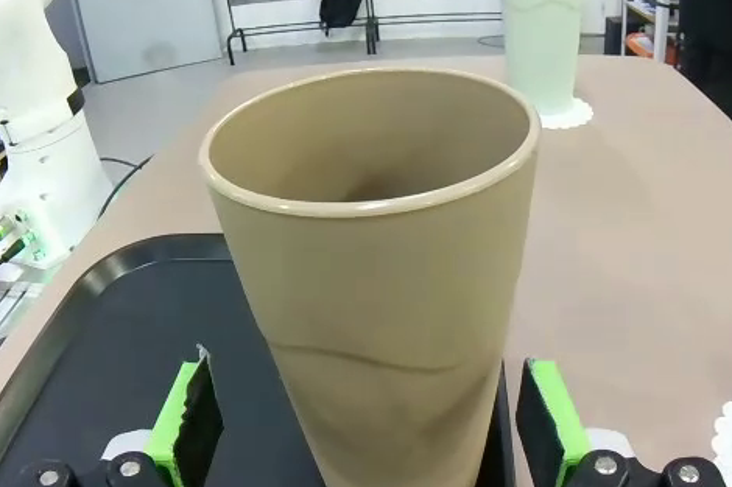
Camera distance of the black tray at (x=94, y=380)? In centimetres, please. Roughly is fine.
28 centimetres
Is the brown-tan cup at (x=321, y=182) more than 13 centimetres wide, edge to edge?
no
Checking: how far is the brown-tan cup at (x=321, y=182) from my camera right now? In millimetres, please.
181 millimetres
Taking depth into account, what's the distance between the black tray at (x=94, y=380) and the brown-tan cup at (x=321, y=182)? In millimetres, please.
198 millimetres
